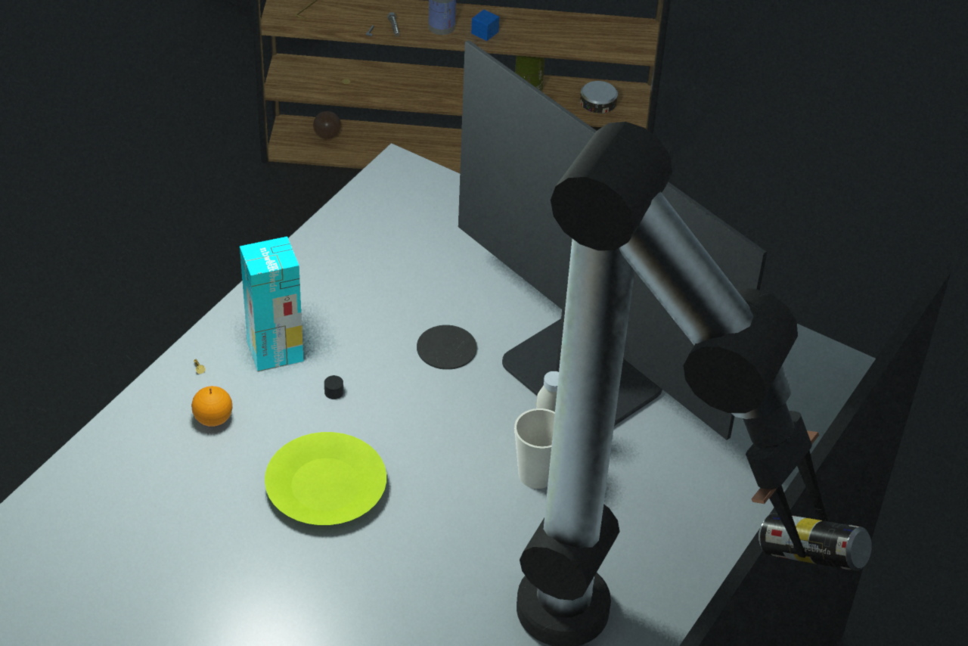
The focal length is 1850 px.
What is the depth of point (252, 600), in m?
2.594
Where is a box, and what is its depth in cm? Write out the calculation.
Location: (272, 303)
Opposite edges: (245, 306), (300, 301)
Apparent size = √((300 - 245)² + (306 - 301)²) = 55 px
True size ≈ 8.5 cm
Distance from the camera = focal length · true size / apparent size = 1850 · 8.5 / 55 = 285.9 cm
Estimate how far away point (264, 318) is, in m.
2.830
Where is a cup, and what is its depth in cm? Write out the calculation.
Location: (534, 446)
Opposite edges: (528, 486), (535, 408)
Apparent size = √((535 - 528)² + (486 - 408)²) = 78 px
True size ≈ 11.8 cm
Distance from the camera = focal length · true size / apparent size = 1850 · 11.8 / 78 = 279.9 cm
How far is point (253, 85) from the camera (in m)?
4.567
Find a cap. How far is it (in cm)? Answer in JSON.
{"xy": [333, 387], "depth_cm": 285.7}
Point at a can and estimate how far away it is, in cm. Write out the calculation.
Location: (817, 542)
Opposite edges: (759, 532), (871, 551)
Apparent size = √((871 - 759)² + (551 - 532)²) = 114 px
True size ≈ 13.9 cm
Distance from the camera = focal length · true size / apparent size = 1850 · 13.9 / 114 = 225.6 cm
